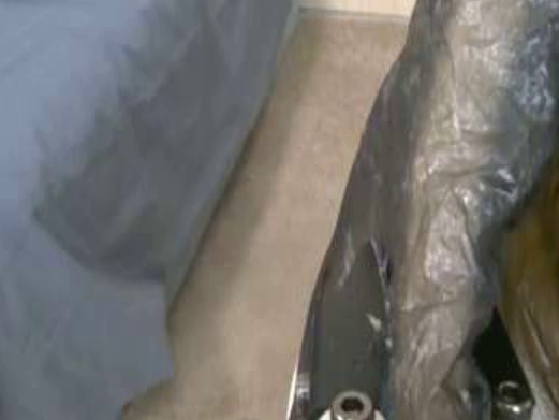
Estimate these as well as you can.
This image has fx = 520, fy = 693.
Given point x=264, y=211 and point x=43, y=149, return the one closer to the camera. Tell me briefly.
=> Closer: point x=43, y=149
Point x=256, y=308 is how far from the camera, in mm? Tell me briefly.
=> The depth is 664 mm.
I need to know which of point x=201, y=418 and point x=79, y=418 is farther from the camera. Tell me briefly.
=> Point x=201, y=418.
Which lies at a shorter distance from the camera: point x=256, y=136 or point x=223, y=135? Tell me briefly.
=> point x=223, y=135
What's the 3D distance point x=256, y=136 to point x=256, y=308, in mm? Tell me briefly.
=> Just about 274 mm.
